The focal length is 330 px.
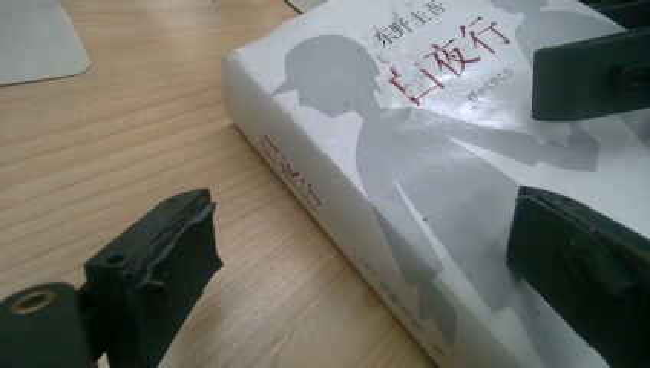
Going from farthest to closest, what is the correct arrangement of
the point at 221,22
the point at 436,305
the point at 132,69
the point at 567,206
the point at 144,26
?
the point at 221,22
the point at 144,26
the point at 132,69
the point at 436,305
the point at 567,206

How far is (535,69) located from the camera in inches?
4.23

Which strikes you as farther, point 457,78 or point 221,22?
point 221,22

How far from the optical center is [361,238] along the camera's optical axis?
11.2 cm

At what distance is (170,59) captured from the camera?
18.2 cm

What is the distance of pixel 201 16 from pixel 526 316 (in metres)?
0.233

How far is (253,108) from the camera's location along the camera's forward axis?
133mm

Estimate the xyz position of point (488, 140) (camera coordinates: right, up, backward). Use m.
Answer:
(0.060, 0.016, -0.119)

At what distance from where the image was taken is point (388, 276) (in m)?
0.109

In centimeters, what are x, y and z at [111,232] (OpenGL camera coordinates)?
(-7.6, -1.8, -11.8)

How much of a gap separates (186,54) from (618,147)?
201 mm

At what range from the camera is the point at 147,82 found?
0.551 feet

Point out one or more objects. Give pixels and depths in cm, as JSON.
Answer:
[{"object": "table", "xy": [115, 154], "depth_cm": 13.8}]

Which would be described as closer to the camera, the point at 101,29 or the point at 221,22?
the point at 101,29

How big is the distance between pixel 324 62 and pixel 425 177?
62mm

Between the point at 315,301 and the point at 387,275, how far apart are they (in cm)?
2.9

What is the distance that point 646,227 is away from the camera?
9.4 cm

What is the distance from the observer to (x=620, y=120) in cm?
12.4
